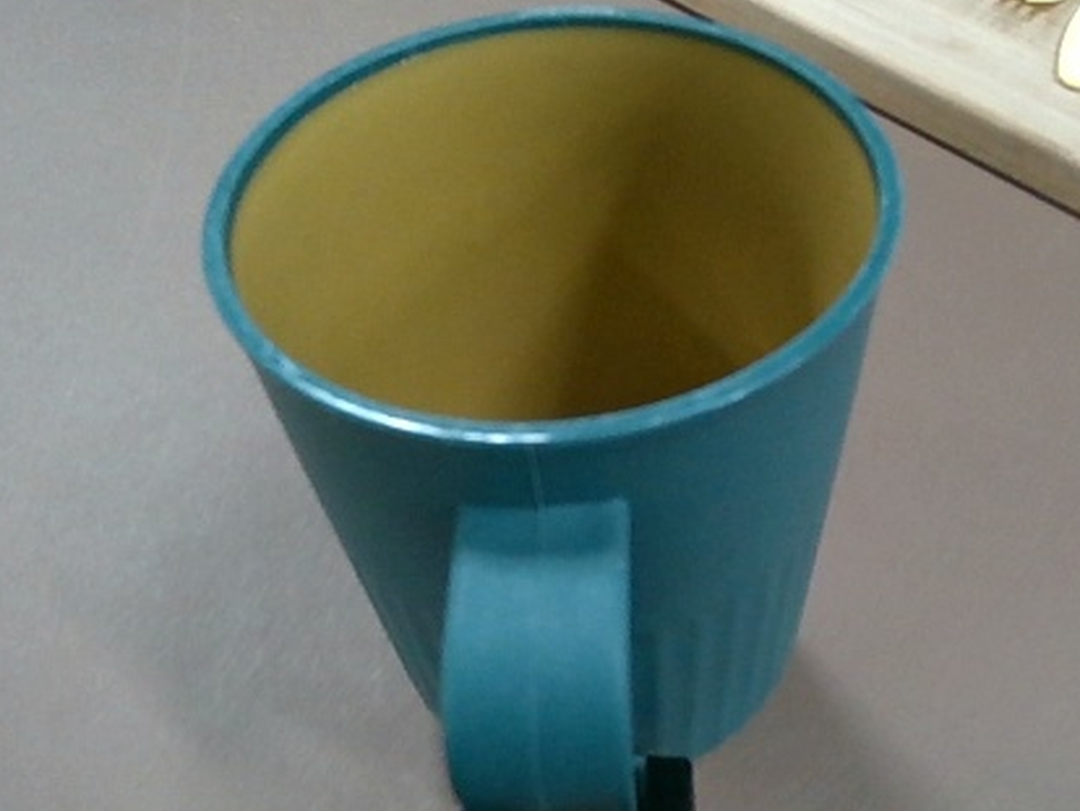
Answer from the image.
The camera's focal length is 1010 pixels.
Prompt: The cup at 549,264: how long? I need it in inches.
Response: ~4.3in

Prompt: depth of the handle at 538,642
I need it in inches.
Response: ~3.7in

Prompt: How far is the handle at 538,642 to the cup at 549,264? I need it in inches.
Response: ~3.5in

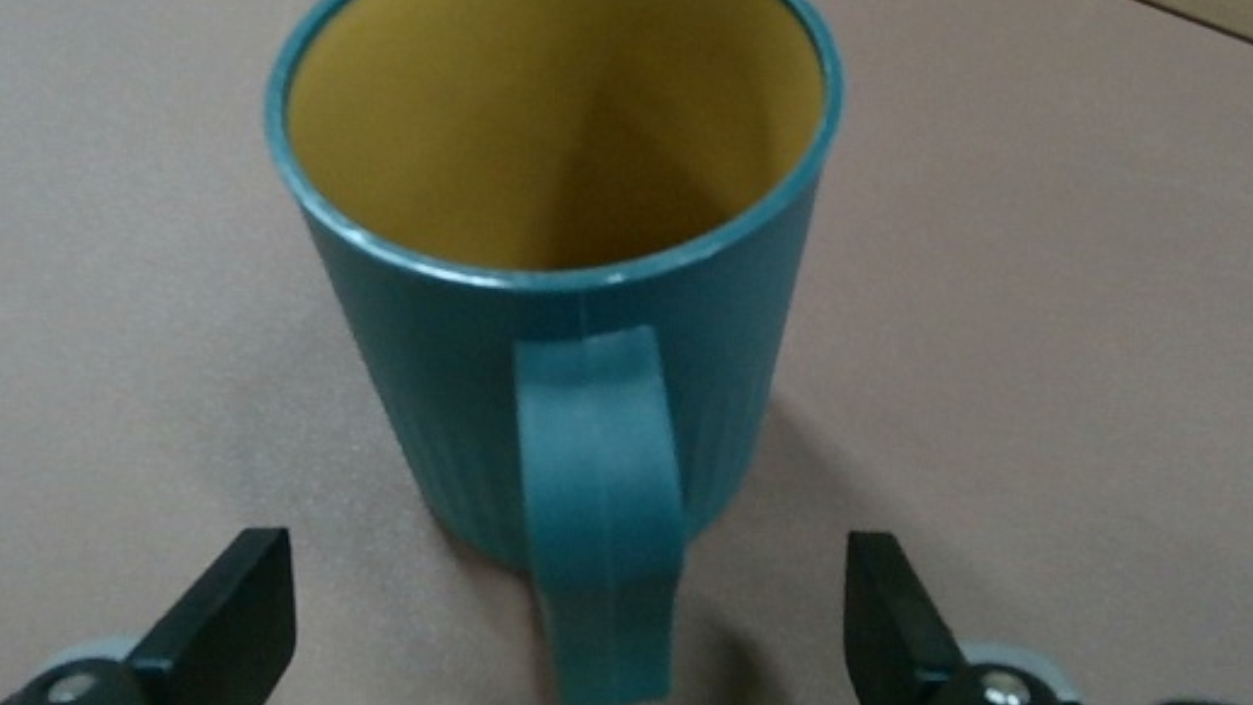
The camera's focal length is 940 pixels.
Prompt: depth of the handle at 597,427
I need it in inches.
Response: ~4.3in

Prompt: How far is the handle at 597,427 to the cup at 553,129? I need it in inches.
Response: ~3.7in

